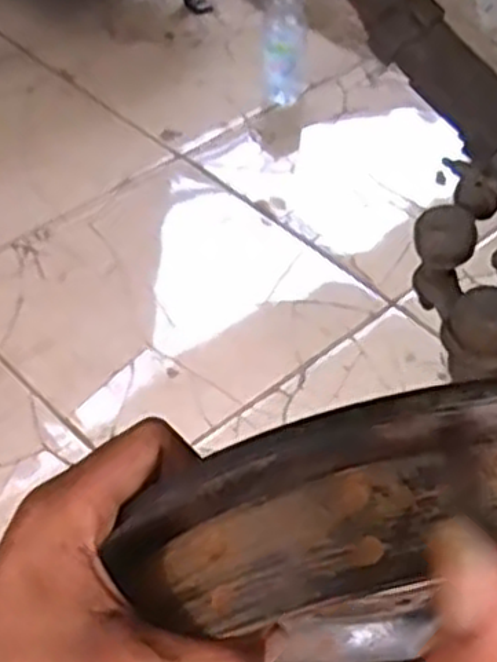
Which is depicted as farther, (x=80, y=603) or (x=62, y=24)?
(x=62, y=24)

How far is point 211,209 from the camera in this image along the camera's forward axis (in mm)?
1197

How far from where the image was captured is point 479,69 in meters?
0.72

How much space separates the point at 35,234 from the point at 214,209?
22.9 centimetres

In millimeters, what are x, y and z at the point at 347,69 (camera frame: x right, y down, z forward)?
(153, -400, 1421)

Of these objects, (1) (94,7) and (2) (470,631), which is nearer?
(2) (470,631)

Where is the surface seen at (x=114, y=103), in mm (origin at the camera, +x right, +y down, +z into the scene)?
(-199, -338, 1390)

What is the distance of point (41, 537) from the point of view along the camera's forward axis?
0.29 meters

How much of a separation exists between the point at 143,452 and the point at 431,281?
15.19 inches

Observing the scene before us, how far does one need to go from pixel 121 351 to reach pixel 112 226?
0.769ft

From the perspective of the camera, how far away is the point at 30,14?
1.55 meters

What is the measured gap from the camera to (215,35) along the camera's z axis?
4.924 ft

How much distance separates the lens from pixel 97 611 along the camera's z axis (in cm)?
27.6

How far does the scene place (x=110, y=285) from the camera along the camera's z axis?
1.09m

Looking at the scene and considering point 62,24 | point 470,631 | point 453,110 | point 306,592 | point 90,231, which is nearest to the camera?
point 470,631

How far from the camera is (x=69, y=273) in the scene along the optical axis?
1111 mm

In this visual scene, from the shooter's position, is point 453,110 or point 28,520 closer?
point 28,520

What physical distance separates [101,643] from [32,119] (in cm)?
116.9

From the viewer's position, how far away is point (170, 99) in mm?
1380

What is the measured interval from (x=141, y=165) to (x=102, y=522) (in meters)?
1.02

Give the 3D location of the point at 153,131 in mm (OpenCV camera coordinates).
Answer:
(-137, -287, 1342)

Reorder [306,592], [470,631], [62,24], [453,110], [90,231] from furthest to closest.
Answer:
[62,24] → [90,231] → [453,110] → [306,592] → [470,631]

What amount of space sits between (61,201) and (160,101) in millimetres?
278
